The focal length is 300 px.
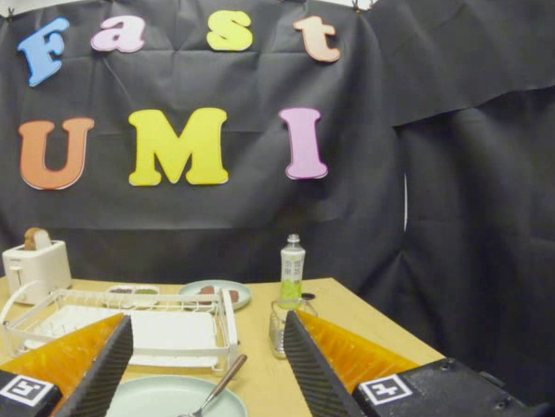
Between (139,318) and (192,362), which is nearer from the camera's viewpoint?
(192,362)

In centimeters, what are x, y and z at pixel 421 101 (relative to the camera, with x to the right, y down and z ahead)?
(56.2, -43.3, 95.5)

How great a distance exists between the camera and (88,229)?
2.816ft

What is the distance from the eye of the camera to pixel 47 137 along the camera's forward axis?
2.589 feet

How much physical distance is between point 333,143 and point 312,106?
0.17m

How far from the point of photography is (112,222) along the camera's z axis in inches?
34.82

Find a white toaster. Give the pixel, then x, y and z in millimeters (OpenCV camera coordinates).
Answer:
[35,265], at (-552, 165, 520)

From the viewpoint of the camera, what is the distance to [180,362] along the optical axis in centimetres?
40.9

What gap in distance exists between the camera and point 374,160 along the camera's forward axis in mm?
1109

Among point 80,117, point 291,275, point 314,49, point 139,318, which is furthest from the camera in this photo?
point 314,49

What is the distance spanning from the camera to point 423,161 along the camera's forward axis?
101.2cm

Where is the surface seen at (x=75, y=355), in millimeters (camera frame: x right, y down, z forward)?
(-74, 68, 83)

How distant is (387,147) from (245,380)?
1041 millimetres

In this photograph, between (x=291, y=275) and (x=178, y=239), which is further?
(x=178, y=239)

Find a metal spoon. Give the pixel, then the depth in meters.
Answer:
(207, 400), 0.298 meters

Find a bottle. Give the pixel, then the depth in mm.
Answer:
(292, 273), 707 mm

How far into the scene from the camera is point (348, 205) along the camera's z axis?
1101mm

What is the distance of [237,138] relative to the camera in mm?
1001

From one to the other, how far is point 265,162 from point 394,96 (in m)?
0.64

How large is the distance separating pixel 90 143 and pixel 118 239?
1.292 feet

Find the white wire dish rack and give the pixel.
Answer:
[178, 330]
